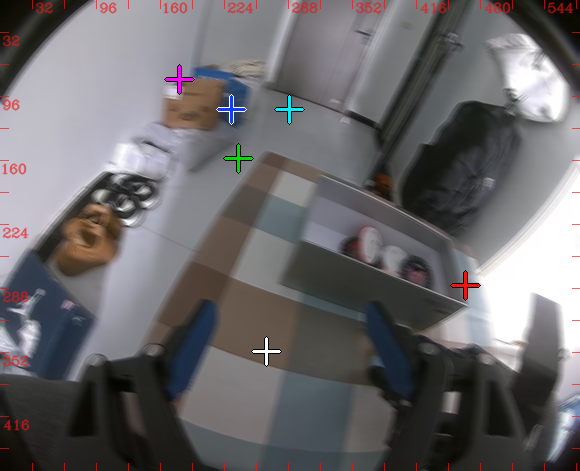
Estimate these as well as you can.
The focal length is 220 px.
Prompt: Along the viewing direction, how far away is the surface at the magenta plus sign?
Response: About 78.0 centimeters from the camera.

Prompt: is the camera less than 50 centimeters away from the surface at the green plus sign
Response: no

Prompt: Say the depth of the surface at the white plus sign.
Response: That's 15.8 centimeters.

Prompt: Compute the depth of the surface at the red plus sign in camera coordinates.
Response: Maybe 28.1 centimeters.

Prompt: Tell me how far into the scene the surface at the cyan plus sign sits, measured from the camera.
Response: About 173.2 centimeters.

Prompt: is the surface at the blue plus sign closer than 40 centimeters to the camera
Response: no

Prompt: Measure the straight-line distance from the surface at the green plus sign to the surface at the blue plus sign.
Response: I'd say 33.1 centimeters.

